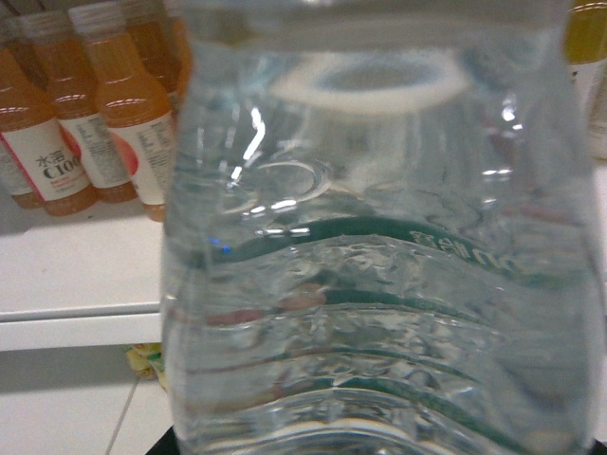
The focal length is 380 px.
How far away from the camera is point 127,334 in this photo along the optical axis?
1.021 feet

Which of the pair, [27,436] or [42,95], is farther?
[27,436]

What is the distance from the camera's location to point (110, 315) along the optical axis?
31.1cm

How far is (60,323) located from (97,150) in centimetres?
19.2

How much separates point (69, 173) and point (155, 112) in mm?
156

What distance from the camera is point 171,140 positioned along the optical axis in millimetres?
359

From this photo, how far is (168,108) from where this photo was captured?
0.353 m

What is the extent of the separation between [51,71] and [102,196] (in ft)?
0.450

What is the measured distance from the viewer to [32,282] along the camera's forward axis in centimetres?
34.8

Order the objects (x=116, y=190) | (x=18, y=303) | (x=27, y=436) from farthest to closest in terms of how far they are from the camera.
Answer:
(x=27, y=436), (x=116, y=190), (x=18, y=303)

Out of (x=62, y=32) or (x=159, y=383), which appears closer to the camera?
(x=62, y=32)

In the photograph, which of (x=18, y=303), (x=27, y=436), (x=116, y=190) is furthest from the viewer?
(x=27, y=436)

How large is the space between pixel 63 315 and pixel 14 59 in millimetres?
259

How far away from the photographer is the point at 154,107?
341 millimetres

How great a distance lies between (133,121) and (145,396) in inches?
17.27

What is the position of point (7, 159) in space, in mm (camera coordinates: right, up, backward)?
(-349, 90, -435)

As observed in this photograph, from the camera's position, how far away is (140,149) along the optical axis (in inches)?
13.72

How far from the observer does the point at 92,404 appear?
58.7cm

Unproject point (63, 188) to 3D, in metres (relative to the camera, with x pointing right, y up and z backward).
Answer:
(-0.275, 0.055, -0.421)

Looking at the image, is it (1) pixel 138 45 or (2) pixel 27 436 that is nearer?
(1) pixel 138 45

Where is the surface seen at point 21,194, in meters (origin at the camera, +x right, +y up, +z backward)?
(-0.355, 0.053, -0.464)

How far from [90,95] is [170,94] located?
0.302 feet

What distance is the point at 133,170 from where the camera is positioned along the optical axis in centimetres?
36.4
